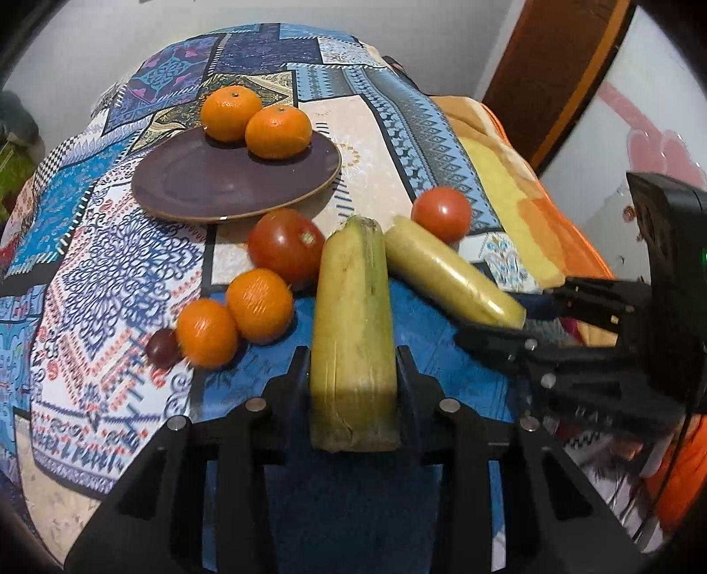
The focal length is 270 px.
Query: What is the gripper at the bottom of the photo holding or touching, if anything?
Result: It has a thick, yellow-green piece of stalk, like sugarcane or a vegetable stem, between its jaws.
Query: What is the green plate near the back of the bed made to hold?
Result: The plate isn't green but dark purple, and it has two orange citrus fruits on it.
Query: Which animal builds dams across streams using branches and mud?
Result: The beaver builds dams from branches and mud.
Query: Which has the lower depth value, pixel 371,384 or the dark grape at pixel 161,349?
Result: pixel 371,384
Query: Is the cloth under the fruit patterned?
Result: Yes, it is.
